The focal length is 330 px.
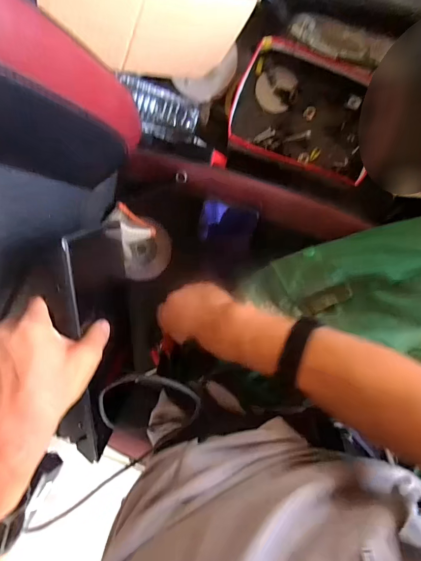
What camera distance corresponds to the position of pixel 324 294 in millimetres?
370

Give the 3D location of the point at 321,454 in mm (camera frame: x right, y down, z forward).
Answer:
(96, 150, 282)

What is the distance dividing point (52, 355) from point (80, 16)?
297 mm

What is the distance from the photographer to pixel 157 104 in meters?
0.459

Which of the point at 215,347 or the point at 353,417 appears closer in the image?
the point at 353,417

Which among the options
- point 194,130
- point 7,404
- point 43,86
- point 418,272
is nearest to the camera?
point 43,86

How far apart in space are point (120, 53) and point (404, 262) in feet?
1.179

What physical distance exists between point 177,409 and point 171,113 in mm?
400

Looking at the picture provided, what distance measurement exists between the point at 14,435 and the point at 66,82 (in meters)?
0.290

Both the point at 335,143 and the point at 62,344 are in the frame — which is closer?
the point at 62,344

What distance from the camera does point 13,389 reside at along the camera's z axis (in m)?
0.279

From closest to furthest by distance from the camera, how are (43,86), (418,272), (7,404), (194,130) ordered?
(43,86) → (7,404) → (418,272) → (194,130)

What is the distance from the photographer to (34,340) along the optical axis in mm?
290

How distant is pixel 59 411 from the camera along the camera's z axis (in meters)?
0.293

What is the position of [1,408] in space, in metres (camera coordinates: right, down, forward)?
(-0.176, 0.108, 0.275)

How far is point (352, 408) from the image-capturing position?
263mm

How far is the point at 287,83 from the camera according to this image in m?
0.487

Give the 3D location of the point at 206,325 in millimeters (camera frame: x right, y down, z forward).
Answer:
(-5, 50, 358)

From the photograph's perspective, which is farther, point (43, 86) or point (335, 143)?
point (335, 143)

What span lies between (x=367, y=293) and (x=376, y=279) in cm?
1.7

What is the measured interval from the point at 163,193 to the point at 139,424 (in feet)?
1.101

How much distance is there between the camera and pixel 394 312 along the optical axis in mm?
342

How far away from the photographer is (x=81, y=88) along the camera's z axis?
273 millimetres
